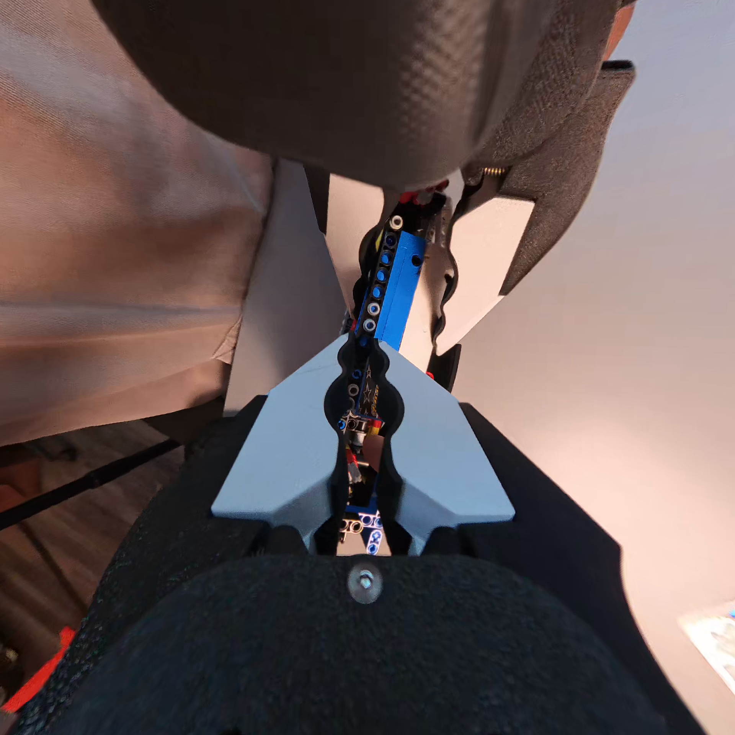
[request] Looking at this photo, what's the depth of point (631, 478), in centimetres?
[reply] It's about 23.6 cm away.
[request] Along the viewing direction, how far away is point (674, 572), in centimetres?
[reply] Around 23.6 cm.
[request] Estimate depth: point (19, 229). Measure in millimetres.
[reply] The depth is 157 mm.
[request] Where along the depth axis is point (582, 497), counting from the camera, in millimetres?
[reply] 248 mm from the camera.
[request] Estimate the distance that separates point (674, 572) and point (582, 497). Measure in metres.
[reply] 0.082 m
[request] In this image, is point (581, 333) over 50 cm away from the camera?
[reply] nope
